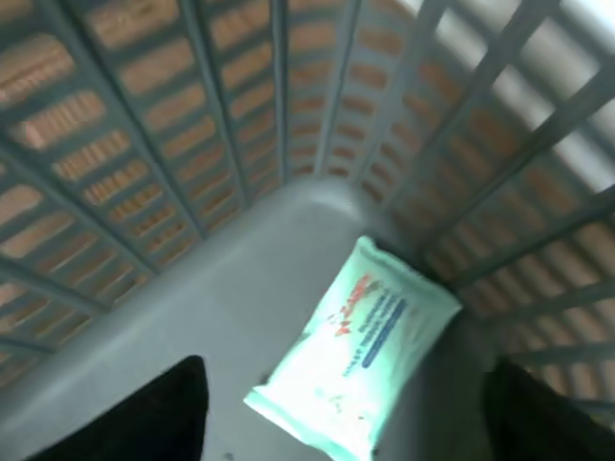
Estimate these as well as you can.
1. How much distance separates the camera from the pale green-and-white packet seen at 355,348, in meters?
0.257 m.
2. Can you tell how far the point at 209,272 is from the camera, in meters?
0.289 m.
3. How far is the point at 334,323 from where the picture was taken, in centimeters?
26.4 cm.
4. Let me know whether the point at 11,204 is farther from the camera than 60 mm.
Yes.
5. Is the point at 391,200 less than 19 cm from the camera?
No.
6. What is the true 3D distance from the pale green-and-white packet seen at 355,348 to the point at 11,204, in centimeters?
18.6 cm.
